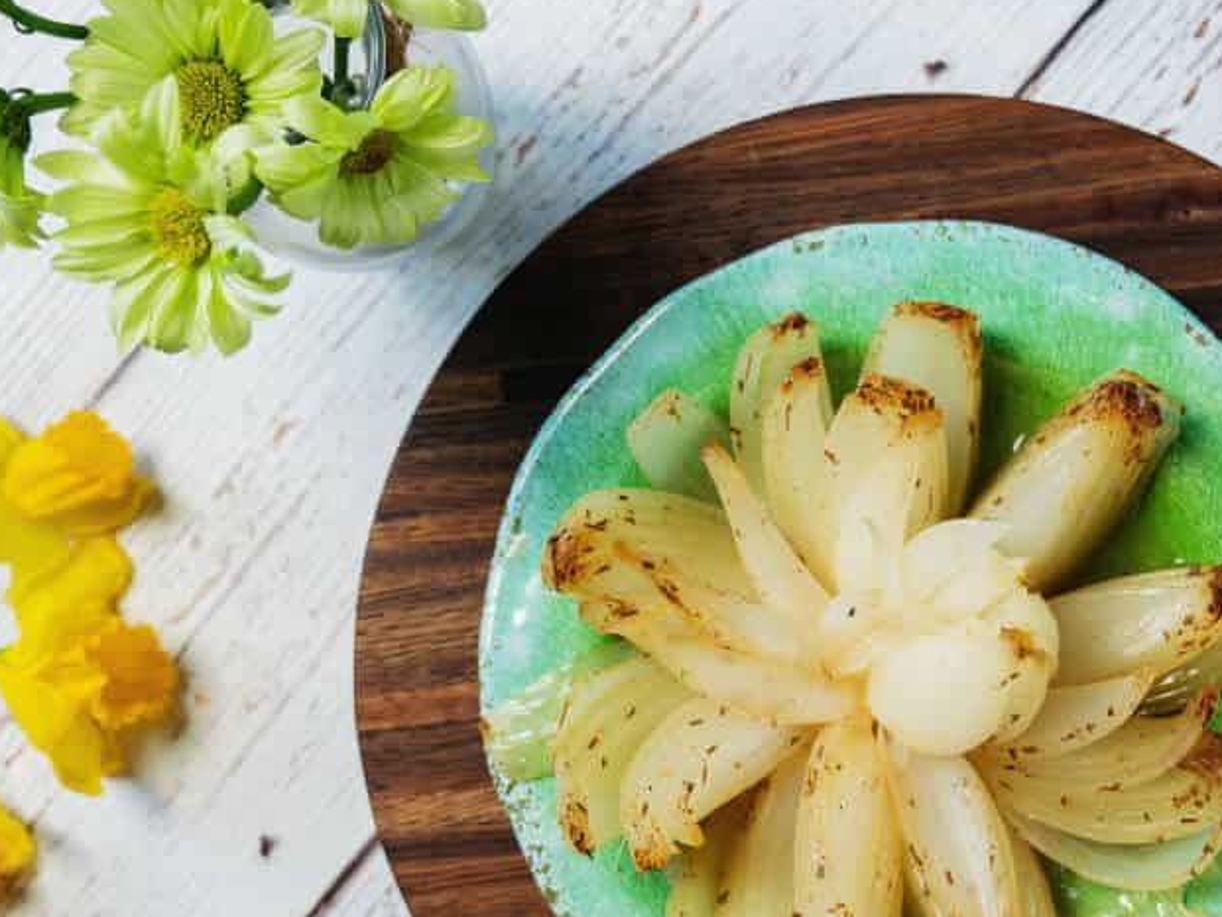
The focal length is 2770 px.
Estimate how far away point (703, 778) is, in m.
0.629
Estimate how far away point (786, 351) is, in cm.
65.3
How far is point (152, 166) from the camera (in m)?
0.567
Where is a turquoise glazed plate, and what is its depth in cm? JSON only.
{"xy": [1030, 378], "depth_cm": 67.2}
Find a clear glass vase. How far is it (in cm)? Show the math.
Pixel: (365, 85)
Opposite edges: (327, 268), (449, 32)
Size in the image = √((449 − 327)² + (268 − 32)²) = 266 px
Physical size ≈ 6.6 cm
Depth = focal length × physical size ÷ size in the image = 2770 × 6.6 ÷ 266 = 68.7 cm
